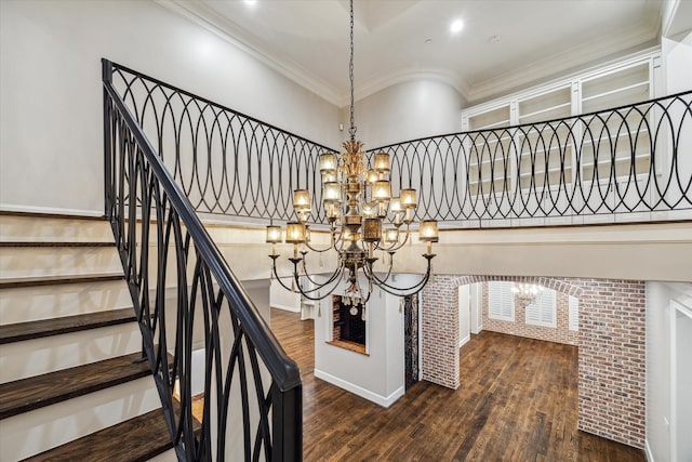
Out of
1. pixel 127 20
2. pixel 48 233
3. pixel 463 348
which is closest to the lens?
pixel 48 233

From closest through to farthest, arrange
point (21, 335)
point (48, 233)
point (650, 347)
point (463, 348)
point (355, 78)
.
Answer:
point (21, 335)
point (48, 233)
point (650, 347)
point (355, 78)
point (463, 348)

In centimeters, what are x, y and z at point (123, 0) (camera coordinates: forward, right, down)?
(316, -236, -245)

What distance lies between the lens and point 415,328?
617 cm

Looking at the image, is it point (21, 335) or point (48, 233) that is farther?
point (48, 233)

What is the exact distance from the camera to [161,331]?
1183 mm

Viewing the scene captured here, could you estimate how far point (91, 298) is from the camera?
1585mm

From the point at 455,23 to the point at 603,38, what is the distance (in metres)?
2.20

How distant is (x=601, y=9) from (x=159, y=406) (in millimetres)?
5861

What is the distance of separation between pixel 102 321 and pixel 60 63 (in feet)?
9.12

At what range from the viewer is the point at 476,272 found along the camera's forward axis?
3084mm

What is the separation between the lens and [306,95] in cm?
514

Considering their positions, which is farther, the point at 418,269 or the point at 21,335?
the point at 418,269

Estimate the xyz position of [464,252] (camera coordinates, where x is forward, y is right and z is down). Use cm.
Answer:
(317, 126, 23)

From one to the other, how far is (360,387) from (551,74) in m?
6.20

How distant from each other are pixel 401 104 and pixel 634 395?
5.51 m

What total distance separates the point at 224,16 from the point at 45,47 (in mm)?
1941

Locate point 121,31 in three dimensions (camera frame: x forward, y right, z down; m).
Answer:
(3.13, -2.36, -2.10)

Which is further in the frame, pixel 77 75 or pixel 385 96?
pixel 385 96

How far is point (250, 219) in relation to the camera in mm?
4203

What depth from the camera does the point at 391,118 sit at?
519cm

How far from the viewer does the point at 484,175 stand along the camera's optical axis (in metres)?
5.18

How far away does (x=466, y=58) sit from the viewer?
15.4 ft
